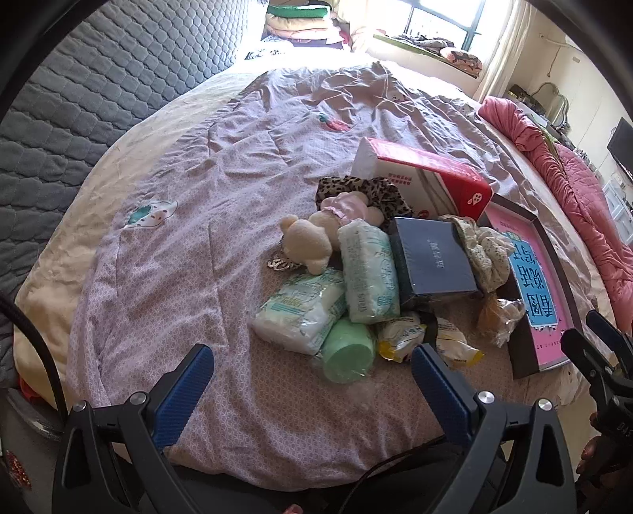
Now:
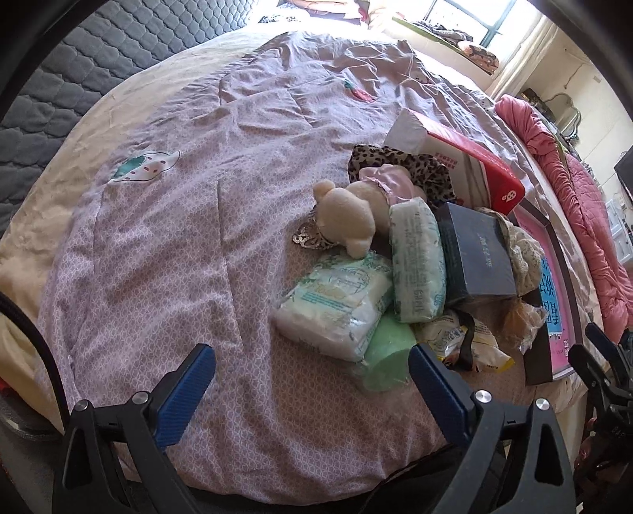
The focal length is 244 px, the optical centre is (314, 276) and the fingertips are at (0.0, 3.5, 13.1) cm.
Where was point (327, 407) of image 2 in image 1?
[297, 395]
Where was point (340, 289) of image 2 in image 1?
[298, 299]
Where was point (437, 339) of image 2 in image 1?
[396, 336]
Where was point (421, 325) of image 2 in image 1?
[382, 326]
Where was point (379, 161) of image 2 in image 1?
[340, 190]
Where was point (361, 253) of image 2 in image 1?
[318, 270]
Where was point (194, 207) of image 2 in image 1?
[191, 245]
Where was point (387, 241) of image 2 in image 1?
[344, 258]
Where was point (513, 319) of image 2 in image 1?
[487, 315]
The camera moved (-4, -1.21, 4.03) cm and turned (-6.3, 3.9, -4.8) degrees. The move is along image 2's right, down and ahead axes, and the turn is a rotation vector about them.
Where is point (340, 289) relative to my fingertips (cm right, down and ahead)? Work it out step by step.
In image 1: (298, 299)
Lens distortion: small
With the camera's turn undone = (298, 299) rotated by (6.3, -3.9, 4.8) degrees = (281, 270)
Disparity in x = 281 − 340 = -59 px
Pixels from centre = 281 − 314 = -33 px
Depth = (focal length × move right − pixels from centre × move ahead) ÷ disparity = (244 × (-4) − (-33) × 4.03) ÷ (-59) = (-976 − (-132.99)) ÷ (-59) = -843.01 ÷ (-59) = 14.3 cm
Right of the camera = (x − centre x) × depth ÷ focal length = (340 − 314) × 14.3 ÷ 244 = 1.5 cm
Down from the camera = (y − centre y) × depth ÷ focal length = (289 − 276) × 14.3 ÷ 244 = 0.8 cm
From the fingertips = (right, down, depth) − fingertips = (1.5, 0.8, 14.3) − (0.0, 3.5, 13.1) = (1.5, -2.7, 1.2) cm
Between the fingers? no
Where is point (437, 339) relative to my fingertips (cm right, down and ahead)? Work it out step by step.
In image 1: (396, 336)
Lens distortion: too large to triangulate
Estimated depth ≈ 15.4 cm
Right of the camera ≈ 8.8 cm
Down from the camera ≈ 4.4 cm
From the fingertips = (right, down, depth) − fingertips = (8.8, 4.4, 15.4) − (0.0, 3.5, 13.1) = (8.8, 0.9, 2.3) cm
Between the fingers? no
